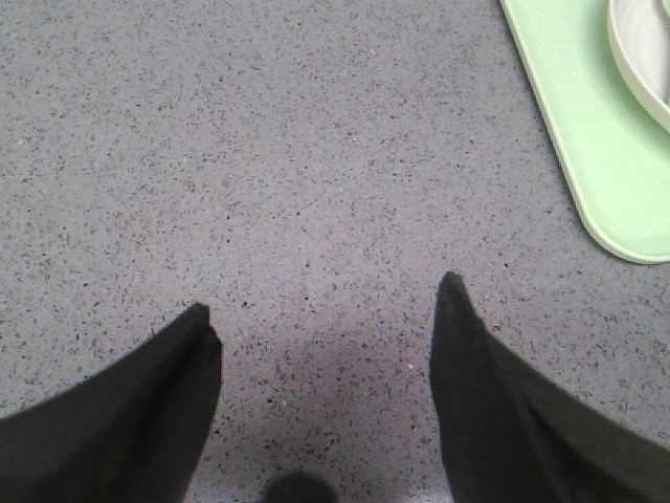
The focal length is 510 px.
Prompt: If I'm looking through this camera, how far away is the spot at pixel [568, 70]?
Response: 0.358 m

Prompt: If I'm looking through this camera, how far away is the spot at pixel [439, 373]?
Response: 0.114 m

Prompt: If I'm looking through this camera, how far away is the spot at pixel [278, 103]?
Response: 0.337 m

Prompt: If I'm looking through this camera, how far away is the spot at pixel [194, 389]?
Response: 0.099 m

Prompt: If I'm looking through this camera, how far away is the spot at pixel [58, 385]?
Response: 0.256 m

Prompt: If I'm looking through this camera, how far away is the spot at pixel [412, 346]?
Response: 0.272 m

